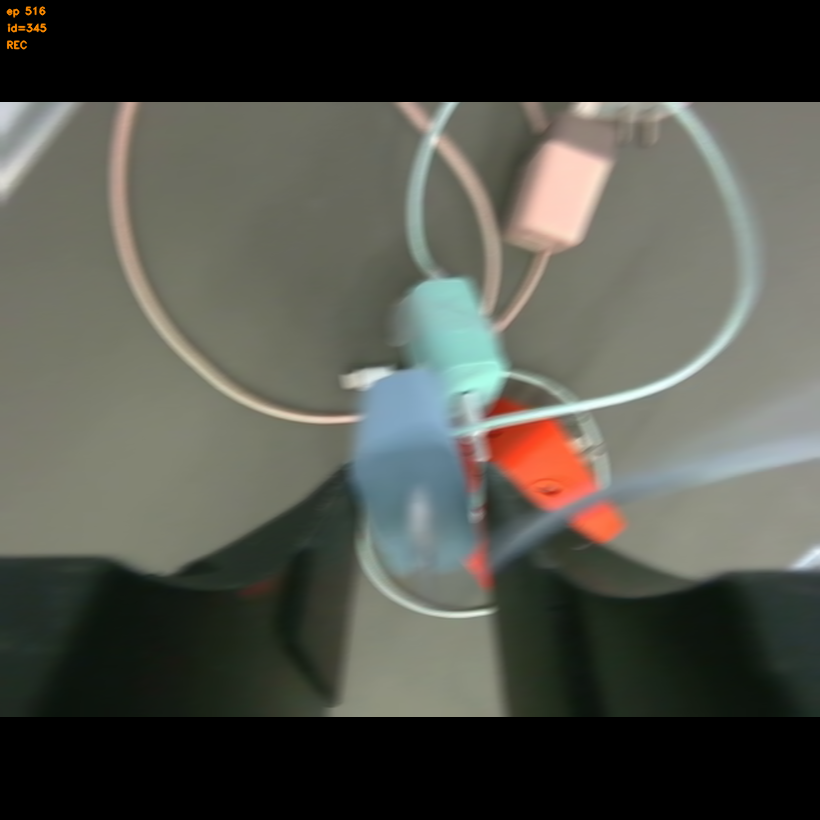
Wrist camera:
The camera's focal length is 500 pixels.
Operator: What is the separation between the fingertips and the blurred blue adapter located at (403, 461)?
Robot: around 1.2 inches
